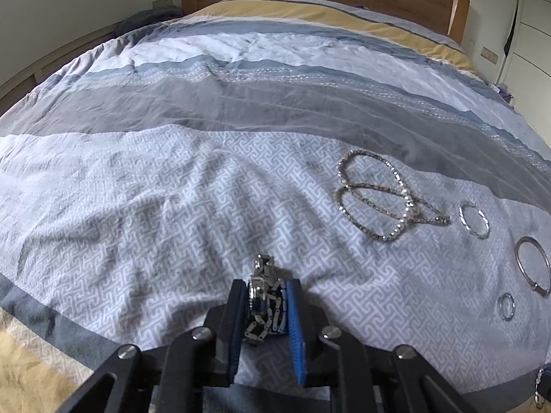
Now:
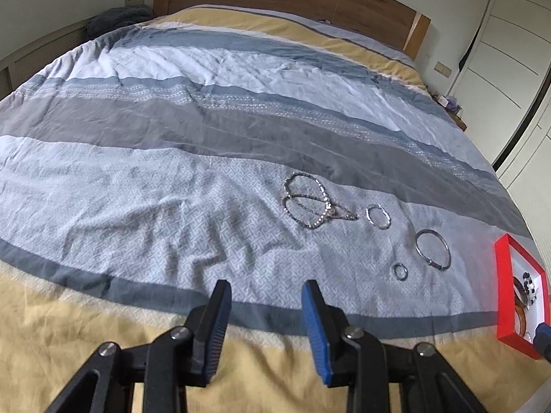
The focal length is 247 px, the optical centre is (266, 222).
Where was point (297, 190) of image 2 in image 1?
[360, 178]
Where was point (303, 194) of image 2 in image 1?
[369, 184]
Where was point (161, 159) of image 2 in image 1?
[154, 140]
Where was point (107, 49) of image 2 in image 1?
[130, 45]
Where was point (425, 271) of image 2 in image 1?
[532, 302]
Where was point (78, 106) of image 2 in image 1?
[83, 97]
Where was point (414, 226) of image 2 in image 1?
[513, 233]
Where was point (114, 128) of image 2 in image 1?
[111, 113]
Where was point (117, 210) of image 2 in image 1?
[77, 214]
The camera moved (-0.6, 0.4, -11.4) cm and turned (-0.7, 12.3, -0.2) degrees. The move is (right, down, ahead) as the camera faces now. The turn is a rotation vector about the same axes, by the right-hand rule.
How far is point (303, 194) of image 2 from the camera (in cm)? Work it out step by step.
In image 1: (369, 184)
Lens distortion: too large to triangulate
Depth ≈ 29.3 cm
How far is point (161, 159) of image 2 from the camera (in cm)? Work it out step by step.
In image 1: (154, 140)
Lens distortion: too large to triangulate
Depth ≈ 28.1 cm
